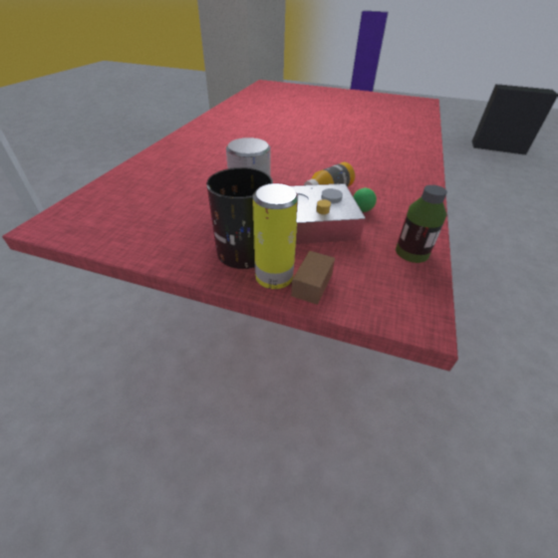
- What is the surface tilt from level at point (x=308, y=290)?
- 89 degrees
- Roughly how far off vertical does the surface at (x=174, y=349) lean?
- 90 degrees
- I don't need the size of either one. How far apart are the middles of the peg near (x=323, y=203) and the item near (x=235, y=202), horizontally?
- 0.14 m
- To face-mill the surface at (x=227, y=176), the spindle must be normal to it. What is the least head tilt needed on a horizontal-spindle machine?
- 0 degrees
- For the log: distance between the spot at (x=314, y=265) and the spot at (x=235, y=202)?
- 0.13 m
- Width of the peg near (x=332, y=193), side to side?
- 0.04 m
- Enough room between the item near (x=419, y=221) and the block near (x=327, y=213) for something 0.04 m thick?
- yes
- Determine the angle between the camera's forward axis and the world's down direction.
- 47 degrees
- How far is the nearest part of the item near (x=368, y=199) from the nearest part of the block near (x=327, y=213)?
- 0.01 m
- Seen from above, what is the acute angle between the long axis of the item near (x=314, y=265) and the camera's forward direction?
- 22 degrees
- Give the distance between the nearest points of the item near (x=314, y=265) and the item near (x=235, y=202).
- 0.06 m
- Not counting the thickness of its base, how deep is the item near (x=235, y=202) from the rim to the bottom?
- 0.11 m
